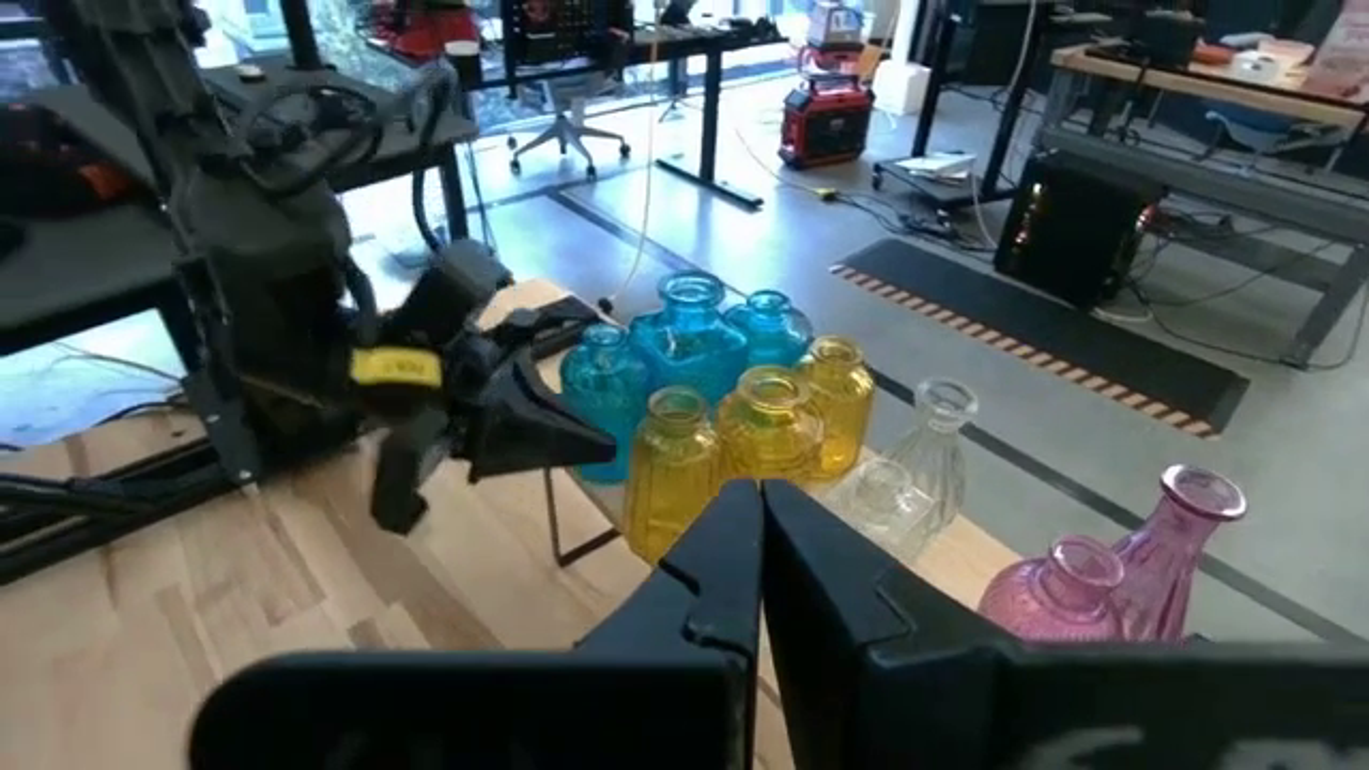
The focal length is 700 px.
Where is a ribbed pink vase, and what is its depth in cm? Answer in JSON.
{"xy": [1049, 597], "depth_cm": 30.4}
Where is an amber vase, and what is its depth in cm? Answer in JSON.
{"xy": [766, 413], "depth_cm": 42.0}
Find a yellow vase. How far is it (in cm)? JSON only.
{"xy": [677, 450], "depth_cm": 40.0}
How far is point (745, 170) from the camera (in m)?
3.86
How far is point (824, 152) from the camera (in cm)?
387.8
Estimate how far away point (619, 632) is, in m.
0.06
